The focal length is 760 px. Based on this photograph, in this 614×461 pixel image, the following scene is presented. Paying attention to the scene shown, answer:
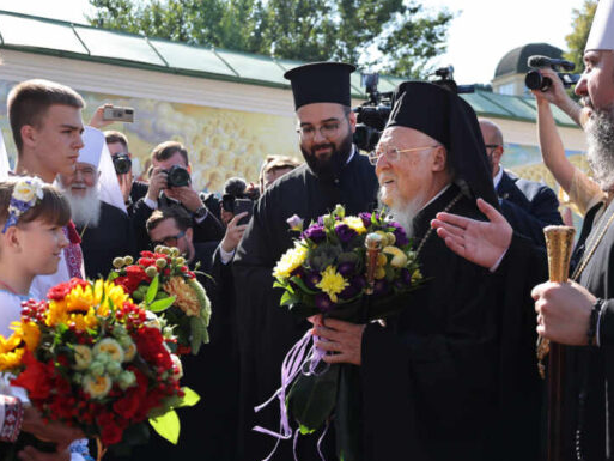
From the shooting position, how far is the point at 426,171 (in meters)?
3.76

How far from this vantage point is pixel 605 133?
294 cm

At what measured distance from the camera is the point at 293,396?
3.54 m

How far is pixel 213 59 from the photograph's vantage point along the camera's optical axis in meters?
12.5

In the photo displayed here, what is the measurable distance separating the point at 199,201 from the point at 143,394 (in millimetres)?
3733

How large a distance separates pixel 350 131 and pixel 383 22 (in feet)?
97.4

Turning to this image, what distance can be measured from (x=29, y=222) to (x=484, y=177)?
2.13 m

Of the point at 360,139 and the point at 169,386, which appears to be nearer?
the point at 169,386

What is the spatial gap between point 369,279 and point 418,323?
0.52m

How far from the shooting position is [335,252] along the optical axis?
3.26m

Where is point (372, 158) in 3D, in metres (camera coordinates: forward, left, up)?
(4.75, -0.41, 0.45)

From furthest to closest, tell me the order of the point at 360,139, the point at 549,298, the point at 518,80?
the point at 518,80 > the point at 360,139 > the point at 549,298

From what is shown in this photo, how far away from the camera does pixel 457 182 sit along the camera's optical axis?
3707 millimetres

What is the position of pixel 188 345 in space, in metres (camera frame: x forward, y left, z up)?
(3.83, 0.60, -0.58)

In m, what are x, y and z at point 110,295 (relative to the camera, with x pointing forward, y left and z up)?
(2.82, 0.72, -0.24)

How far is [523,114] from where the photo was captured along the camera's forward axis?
15299 mm

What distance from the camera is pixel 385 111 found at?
4.58 meters

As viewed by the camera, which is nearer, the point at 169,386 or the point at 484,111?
the point at 169,386

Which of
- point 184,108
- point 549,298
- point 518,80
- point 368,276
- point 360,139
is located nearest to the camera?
point 549,298

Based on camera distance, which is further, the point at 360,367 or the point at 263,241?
the point at 263,241

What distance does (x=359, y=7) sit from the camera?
33527 millimetres

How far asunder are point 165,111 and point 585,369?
881cm

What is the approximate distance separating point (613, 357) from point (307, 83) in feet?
11.3
